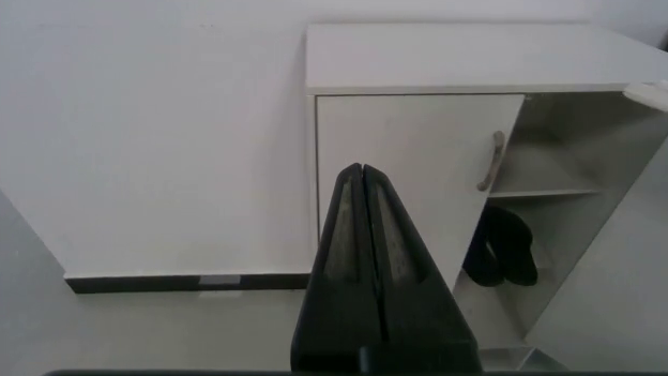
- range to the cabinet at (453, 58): 16.8 in
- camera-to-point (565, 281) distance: 25.3 in
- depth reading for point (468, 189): 18.0 in
